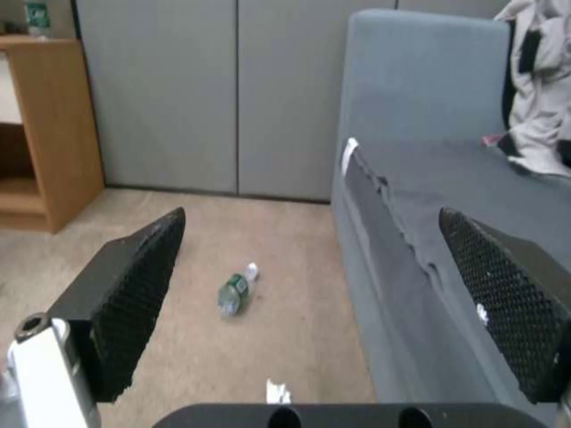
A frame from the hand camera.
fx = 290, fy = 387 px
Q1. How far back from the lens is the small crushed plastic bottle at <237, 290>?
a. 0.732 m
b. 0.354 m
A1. a

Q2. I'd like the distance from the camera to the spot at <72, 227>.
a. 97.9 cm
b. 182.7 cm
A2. a

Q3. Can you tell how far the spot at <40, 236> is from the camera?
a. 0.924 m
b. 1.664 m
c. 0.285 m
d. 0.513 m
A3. a

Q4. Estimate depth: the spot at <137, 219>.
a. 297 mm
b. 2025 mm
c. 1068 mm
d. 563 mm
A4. c

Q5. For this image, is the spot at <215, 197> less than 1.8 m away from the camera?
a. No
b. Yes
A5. b

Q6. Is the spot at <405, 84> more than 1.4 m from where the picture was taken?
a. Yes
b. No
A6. b

